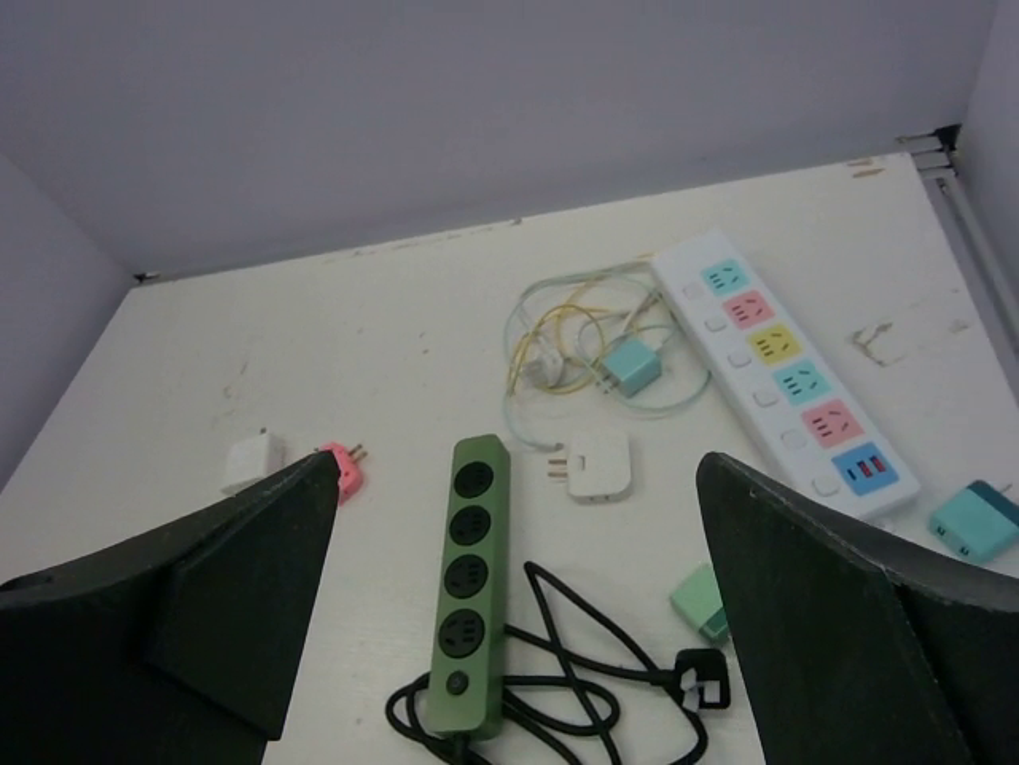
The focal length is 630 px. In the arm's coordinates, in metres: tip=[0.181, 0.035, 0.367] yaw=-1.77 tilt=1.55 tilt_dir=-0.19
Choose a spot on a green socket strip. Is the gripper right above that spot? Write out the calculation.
Green socket strip: pixel (465, 686)
Going straight down, the gripper lands at: (680, 734)
Offset right in the picture ≈ -0.137 m
Offset up in the picture ≈ 0.028 m
Picture right, in the arm's axes = (cos(yaw), sin(yaw)) = (cos(-1.77), sin(-1.77)) = (-0.198, -0.980)
Picture up, in the arm's axes = (-sin(yaw), cos(yaw)) = (0.980, -0.198)
Move = offset right * picture right + offset up * picture up = -0.137 * (-0.198, -0.980) + 0.028 * (0.980, -0.198) = (0.055, 0.129) m
New position = tip + move = (0.181, 0.035) + (0.055, 0.129) = (0.236, 0.164) m
Length of the move = sqrt(0.055^2 + 0.129^2) = 0.140 m
Lined up (within 0.02 m)? 0.140 >= 0.02, so no
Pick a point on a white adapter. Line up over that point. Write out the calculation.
White adapter: pixel (596, 469)
Going straight down, the gripper lands at: (680, 734)
Offset right in the picture ≈ -0.040 m
Offset up in the picture ≈ 0.202 m
Picture right, in the arm's axes = (cos(yaw), sin(yaw)) = (cos(-1.77), sin(-1.77)) = (-0.198, -0.980)
Picture up, in the arm's axes = (-sin(yaw), cos(yaw)) = (0.980, -0.198)
Move = offset right * picture right + offset up * picture up = -0.040 * (-0.198, -0.980) + 0.202 * (0.980, -0.198) = (0.206, -0.001) m
New position = tip + move = (0.181, 0.035) + (0.206, -0.001) = (0.387, 0.034) m
Length of the move = sqrt(0.206^2 + (-0.001)^2) = 0.206 m
Already lined up (within 0.02 m)? 0.206 >= 0.02, so no
